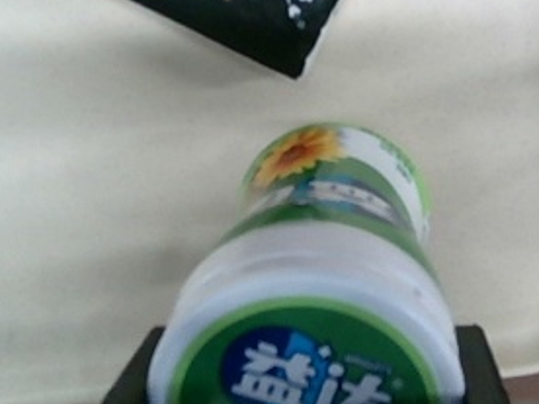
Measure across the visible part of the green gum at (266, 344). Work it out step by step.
Real size ≈ 5.0 cm
Edges: (148, 371), (446, 305)
Apparent size = √((446 - 148)² + (371 - 305)²) = 305 px
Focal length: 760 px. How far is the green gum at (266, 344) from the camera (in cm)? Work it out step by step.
Depth = focal length · real size / apparent size = 760 · 5.0 / 305 = 12.5 cm
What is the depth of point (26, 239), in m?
0.247
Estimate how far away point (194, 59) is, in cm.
23.2
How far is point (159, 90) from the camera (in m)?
0.234
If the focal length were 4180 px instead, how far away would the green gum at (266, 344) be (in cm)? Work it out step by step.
Depth = focal length · real size / apparent size = 4180 · 5.0 / 305 = 68.5 cm
